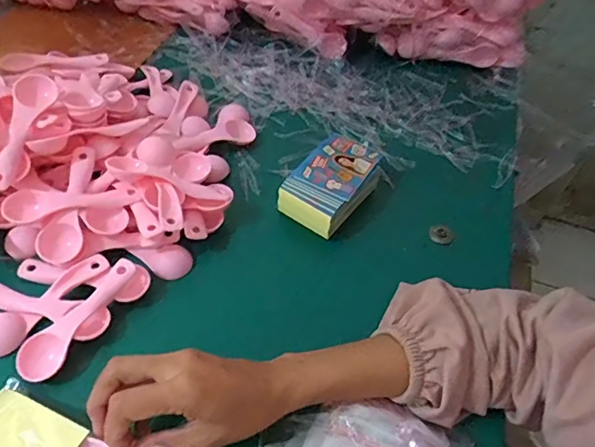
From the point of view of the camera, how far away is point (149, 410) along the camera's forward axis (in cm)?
29.1

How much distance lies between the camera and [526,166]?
0.74 meters

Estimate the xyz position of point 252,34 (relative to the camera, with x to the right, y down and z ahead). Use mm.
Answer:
(-62, -260, 682)

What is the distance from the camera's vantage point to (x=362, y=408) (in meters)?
0.36

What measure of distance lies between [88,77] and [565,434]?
539 mm

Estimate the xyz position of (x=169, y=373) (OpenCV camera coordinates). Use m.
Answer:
(-0.081, 0.095, 0.310)

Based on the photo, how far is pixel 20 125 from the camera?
1.389 ft

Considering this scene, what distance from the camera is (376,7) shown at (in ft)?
2.02

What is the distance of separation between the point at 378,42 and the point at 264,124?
208 mm

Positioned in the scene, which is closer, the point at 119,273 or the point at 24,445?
the point at 24,445

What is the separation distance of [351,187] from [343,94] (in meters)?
0.20

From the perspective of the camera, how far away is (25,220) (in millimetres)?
416

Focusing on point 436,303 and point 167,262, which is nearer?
point 436,303

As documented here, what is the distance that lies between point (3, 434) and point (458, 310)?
1.064ft

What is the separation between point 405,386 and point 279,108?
1.220 ft

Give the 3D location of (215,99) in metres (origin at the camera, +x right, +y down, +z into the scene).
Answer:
(-0.104, -0.157, 0.625)

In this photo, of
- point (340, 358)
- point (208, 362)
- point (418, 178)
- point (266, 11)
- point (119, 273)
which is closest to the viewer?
point (208, 362)

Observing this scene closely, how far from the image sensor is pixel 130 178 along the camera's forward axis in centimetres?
43.5

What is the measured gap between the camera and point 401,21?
24.53 inches

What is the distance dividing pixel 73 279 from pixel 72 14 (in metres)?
0.47

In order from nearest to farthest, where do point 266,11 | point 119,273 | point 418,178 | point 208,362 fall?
1. point 208,362
2. point 119,273
3. point 418,178
4. point 266,11

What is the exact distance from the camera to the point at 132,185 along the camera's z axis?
1.464ft

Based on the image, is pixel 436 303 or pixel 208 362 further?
pixel 436 303
